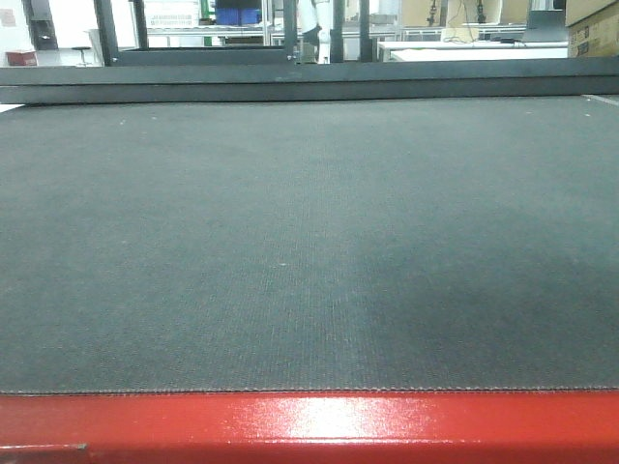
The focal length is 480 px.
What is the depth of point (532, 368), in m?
0.264
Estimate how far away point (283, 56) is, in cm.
182.7
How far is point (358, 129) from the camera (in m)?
0.817
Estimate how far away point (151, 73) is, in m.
1.068
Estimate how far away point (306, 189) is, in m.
0.562
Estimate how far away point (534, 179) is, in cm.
55.8
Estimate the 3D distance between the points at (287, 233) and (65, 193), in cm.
28.6
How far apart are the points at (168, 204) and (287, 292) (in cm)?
23.4
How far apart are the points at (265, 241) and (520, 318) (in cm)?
22.4
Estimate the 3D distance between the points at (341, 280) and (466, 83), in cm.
84.8
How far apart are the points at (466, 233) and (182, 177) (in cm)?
35.7
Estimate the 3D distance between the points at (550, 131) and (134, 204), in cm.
64.3
